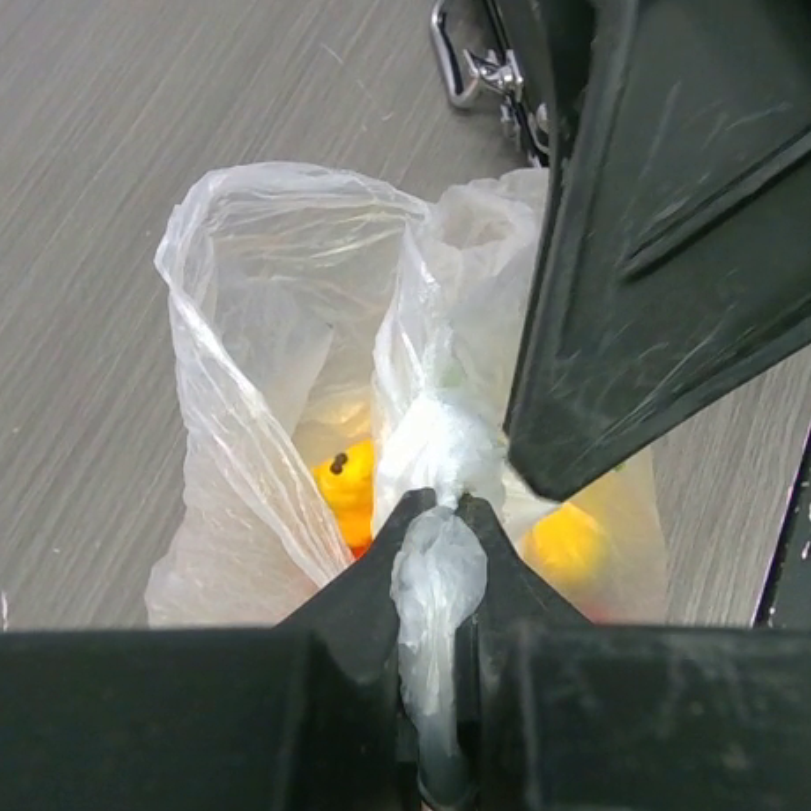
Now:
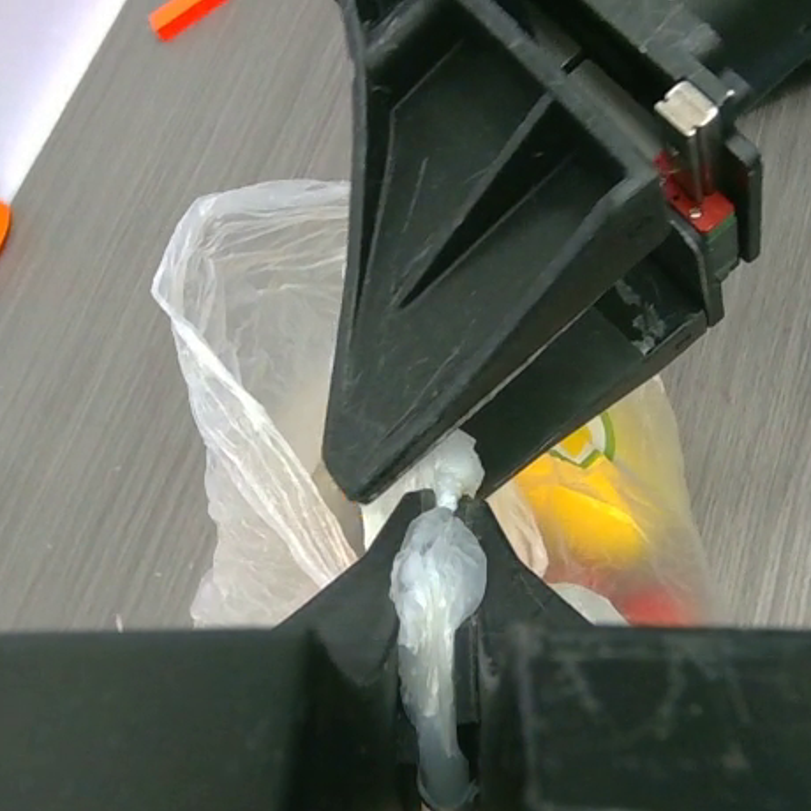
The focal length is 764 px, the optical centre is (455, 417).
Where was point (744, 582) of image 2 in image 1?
[669, 612]
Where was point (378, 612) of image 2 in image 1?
on the gripper
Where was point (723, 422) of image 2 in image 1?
[660, 461]
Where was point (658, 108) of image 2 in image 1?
moved
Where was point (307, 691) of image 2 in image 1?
on the gripper
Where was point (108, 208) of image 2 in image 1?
[25, 144]
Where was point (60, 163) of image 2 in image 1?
out of view
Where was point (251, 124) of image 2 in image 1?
[202, 86]
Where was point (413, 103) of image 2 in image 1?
moved
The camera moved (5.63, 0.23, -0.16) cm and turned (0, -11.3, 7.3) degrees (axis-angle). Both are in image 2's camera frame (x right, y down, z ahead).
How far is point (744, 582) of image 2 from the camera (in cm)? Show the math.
Match in image 1: (669, 612)
Lens distortion: small
With the camera's turn undone = (669, 612) rotated by (0, 11.3, -7.3) degrees = (869, 587)
Parallax in x = 869 - 744 = 125 px
Pixels from centre = 869 - 455 = 414 px
Depth = (focal length × move right - pixels from centre × move ahead) / parallax = (764 × 5.63 - 414 × (-0.16)) / 125 = (4301.32 - (-66.24)) / 125 = 4367.56 / 125 = 34.9 cm
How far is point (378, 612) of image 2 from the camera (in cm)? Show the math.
Match in image 1: it moves with the camera, so can't triangulate
Depth ≈ 8.6 cm
